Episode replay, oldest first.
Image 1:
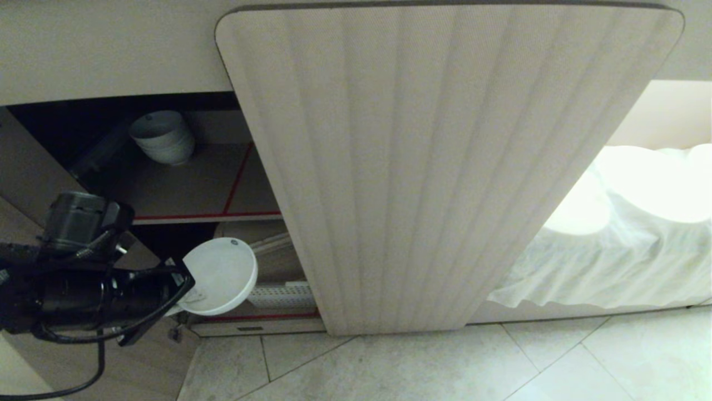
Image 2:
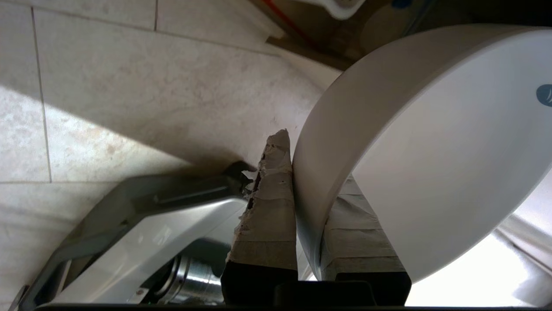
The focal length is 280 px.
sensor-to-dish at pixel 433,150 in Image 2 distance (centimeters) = 13.7
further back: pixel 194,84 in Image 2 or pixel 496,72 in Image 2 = pixel 194,84 in Image 2
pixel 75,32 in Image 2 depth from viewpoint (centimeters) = 49.2
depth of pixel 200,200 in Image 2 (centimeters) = 47.0
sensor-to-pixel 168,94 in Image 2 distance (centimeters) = 59.9
